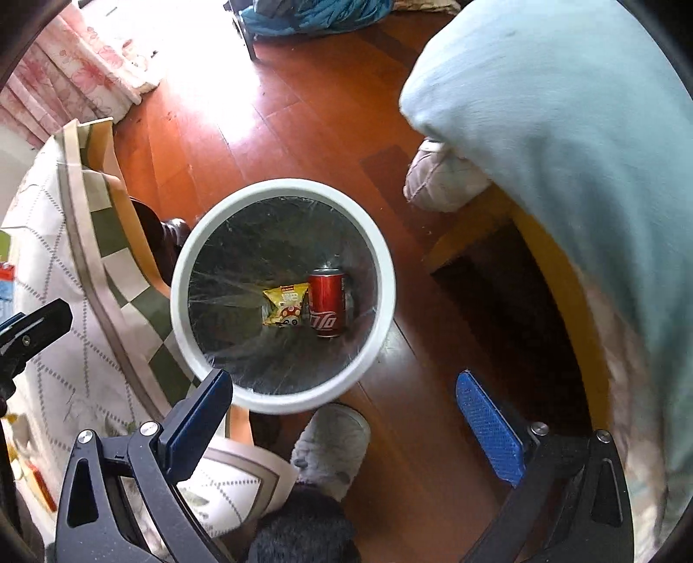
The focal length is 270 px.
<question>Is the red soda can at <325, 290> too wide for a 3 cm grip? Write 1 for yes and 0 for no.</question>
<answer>1</answer>
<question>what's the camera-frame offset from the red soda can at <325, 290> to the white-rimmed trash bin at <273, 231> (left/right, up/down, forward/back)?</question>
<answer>6.4 cm left / 7.7 cm up / 10.2 cm back</answer>
